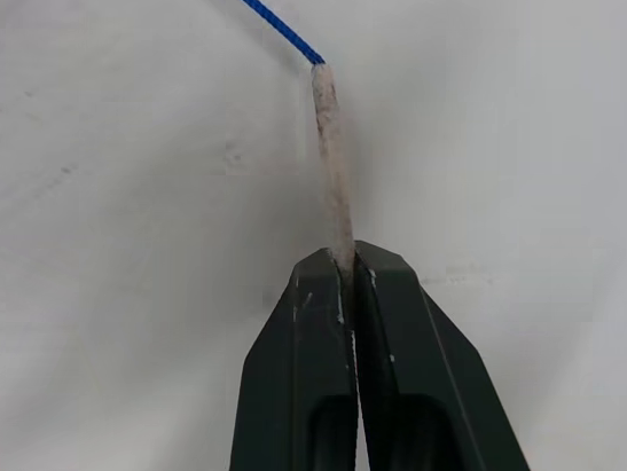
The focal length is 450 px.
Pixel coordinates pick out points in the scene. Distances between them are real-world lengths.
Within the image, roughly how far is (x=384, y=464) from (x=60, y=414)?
0.069 m

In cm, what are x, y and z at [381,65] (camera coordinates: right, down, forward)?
(1.7, -4.2, 11.0)

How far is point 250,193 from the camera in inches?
4.02

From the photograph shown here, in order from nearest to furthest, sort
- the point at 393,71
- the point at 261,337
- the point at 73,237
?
the point at 261,337
the point at 73,237
the point at 393,71

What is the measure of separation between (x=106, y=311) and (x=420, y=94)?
0.092 meters

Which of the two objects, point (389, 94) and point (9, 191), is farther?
point (389, 94)

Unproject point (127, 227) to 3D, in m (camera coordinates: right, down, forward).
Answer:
(-0.039, -0.002, 0.094)

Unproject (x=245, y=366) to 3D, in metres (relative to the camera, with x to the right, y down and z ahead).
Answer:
(-0.010, 0.019, 0.065)

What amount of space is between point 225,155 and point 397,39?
0.172 feet

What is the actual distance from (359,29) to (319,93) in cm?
2.1

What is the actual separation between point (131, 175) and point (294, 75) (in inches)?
1.68

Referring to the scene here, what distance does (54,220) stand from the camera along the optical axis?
3.49 inches

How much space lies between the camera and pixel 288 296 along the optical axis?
2.92 inches

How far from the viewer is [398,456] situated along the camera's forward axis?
0.066 metres

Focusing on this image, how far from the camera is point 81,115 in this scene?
0.088 metres

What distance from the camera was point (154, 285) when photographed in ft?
0.316

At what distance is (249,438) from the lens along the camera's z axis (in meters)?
0.058

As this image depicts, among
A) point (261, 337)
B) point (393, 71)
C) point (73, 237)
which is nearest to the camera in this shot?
point (261, 337)

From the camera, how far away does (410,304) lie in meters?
0.072

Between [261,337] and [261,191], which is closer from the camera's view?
[261,337]

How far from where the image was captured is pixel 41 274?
0.089 metres

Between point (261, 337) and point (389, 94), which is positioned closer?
point (261, 337)

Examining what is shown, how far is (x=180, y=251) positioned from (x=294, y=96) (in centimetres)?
4.3
